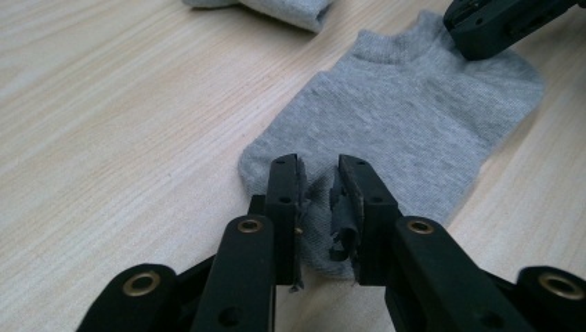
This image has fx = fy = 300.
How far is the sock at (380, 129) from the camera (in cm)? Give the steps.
True span ≈ 7.7 cm
Opposite edges: (320, 72), (458, 202)
Apparent span = √((458 − 320)² + (202 − 72)²) = 190 px
Distance from the camera = focal length × true span / apparent span = 300 × 7.7 / 190 = 12.2 cm
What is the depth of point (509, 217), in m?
0.12
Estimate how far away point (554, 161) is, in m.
0.13
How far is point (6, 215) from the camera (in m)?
0.11
